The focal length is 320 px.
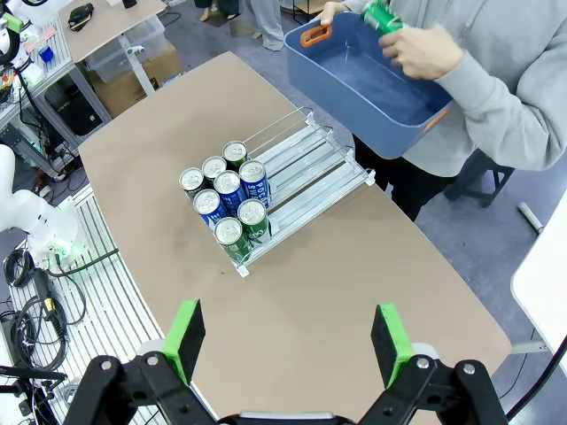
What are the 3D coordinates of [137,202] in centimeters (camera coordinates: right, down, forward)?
(-37.2, -4.3, 75.9)

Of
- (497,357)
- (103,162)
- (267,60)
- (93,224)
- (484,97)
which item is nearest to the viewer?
(484,97)

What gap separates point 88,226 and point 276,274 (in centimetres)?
65.8

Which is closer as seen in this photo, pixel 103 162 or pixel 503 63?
pixel 503 63

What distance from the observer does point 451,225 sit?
163.9cm

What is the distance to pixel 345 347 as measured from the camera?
60.1 centimetres

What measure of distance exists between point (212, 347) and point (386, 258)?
41.9cm

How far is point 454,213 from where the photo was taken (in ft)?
5.464

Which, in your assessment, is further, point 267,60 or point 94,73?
point 267,60

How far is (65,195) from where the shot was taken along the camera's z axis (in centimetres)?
181.6

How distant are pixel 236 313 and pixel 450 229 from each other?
144.7 cm

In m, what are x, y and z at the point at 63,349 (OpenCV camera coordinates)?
(-0.654, 0.388, 0.733)

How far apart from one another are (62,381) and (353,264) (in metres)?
0.842

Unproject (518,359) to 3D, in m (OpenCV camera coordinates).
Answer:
(1.296, 0.769, 1.282)

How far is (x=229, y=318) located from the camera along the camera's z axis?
63.8 centimetres

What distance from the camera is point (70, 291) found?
0.813 meters

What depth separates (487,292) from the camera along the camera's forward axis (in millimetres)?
1480

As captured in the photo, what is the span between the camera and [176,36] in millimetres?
2366

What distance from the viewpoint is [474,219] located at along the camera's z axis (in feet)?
5.390

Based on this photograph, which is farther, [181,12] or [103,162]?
[181,12]

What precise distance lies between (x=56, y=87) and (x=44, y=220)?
1708mm

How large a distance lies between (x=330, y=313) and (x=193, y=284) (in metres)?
0.301

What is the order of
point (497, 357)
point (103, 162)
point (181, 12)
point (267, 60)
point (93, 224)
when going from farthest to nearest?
point (181, 12), point (267, 60), point (93, 224), point (103, 162), point (497, 357)
